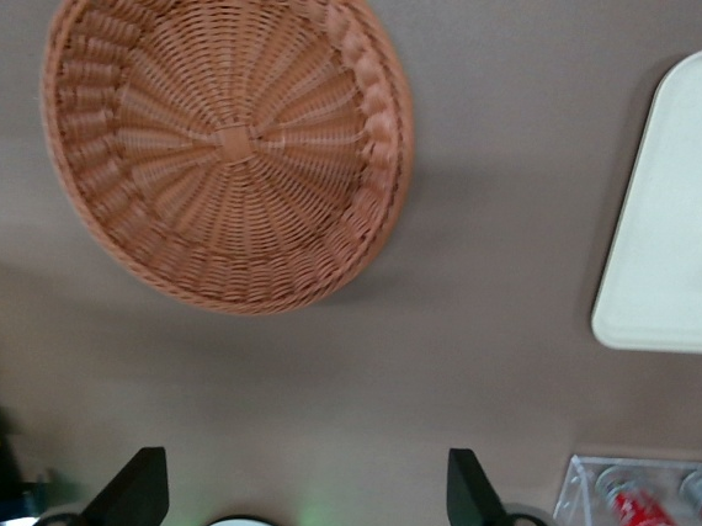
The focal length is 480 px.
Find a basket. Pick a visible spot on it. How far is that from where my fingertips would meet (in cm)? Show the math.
Where the fingertips would meet: pixel (311, 455), depth: about 16.3 cm
Basket: pixel (229, 136), depth: about 41.4 cm
Forward = object depth - fingertip depth = 41.4 - 16.3 = 25.1 cm
Right of the fingertips: about -9.0 cm
Down from the fingertips: about -19.7 cm
Total distance = sqrt(forward^2 + right^2 + down^2) = sqrt(25.1^2 + (-9.0)^2 + (-19.7)^2) = 33.2 cm
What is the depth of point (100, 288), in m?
0.498
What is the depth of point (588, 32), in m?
0.369
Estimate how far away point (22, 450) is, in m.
0.609
